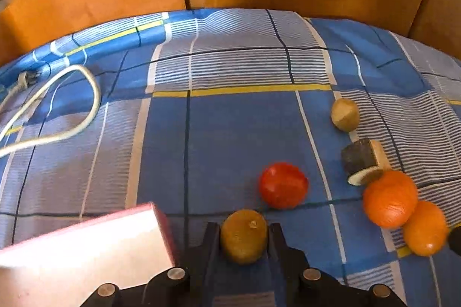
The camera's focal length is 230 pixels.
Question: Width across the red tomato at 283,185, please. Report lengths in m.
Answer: For the red tomato at 283,185, the width is 0.031 m.

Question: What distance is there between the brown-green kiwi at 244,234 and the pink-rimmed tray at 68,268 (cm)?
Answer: The Euclidean distance from the brown-green kiwi at 244,234 to the pink-rimmed tray at 68,268 measures 12.1 cm.

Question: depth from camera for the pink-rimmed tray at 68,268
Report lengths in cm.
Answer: The pink-rimmed tray at 68,268 appears at a camera distance of 11.1 cm.

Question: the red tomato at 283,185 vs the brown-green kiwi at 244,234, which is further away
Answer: Between the brown-green kiwi at 244,234 and the red tomato at 283,185, the one that lies farther from the camera is the red tomato.

